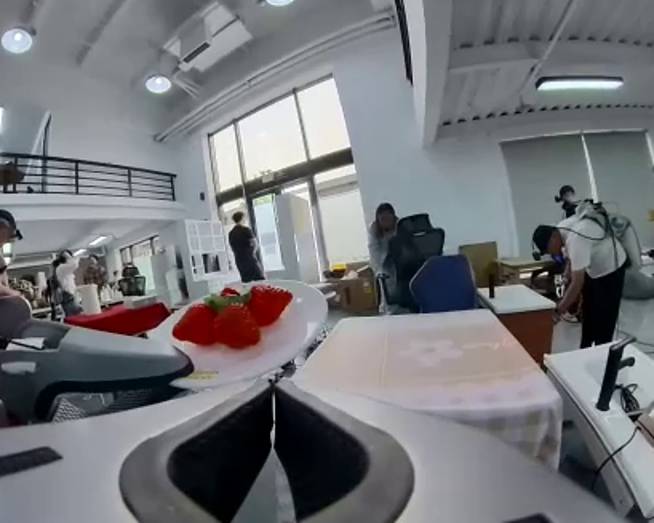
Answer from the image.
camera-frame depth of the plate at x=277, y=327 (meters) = 0.17
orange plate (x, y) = No orange plate in view
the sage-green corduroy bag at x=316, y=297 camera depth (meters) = Not in the image
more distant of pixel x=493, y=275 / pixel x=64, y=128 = pixel x=64, y=128
